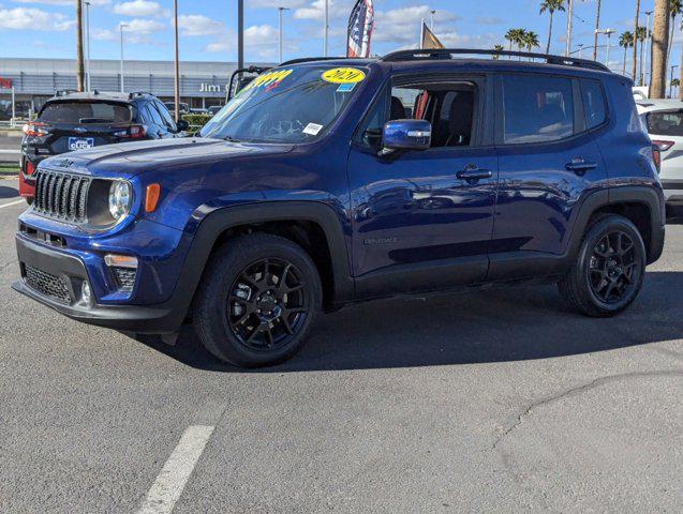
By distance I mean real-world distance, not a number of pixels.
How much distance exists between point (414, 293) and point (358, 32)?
10879 mm

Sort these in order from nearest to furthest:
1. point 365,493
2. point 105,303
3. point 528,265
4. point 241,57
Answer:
point 365,493, point 105,303, point 528,265, point 241,57

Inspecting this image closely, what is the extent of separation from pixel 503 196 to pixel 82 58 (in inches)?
1010

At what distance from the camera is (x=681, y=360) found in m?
5.04

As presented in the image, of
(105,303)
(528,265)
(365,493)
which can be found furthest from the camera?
(528,265)

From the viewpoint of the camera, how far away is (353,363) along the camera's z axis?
15.8 feet

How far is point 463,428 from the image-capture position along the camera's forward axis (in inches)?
151

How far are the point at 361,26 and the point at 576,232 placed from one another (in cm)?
1024

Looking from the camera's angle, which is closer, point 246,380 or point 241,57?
point 246,380

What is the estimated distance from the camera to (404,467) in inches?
134

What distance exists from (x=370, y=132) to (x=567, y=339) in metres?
2.06

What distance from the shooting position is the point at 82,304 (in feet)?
14.2

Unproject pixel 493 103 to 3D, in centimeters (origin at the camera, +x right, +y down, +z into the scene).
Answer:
(105, -106, 535)

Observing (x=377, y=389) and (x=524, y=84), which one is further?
(x=524, y=84)

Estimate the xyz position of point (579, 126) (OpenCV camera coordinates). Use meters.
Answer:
(1.78, -0.97, 5.77)

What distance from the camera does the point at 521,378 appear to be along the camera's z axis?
15.1ft

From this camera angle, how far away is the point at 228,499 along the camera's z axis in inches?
122

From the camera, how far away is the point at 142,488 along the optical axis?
3174 millimetres

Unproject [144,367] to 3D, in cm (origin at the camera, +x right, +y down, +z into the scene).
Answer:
(-119, 67, 465)

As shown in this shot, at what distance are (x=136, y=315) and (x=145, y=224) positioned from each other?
0.50m

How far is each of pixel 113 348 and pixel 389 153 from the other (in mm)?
2168

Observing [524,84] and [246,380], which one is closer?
[246,380]

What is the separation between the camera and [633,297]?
6105mm
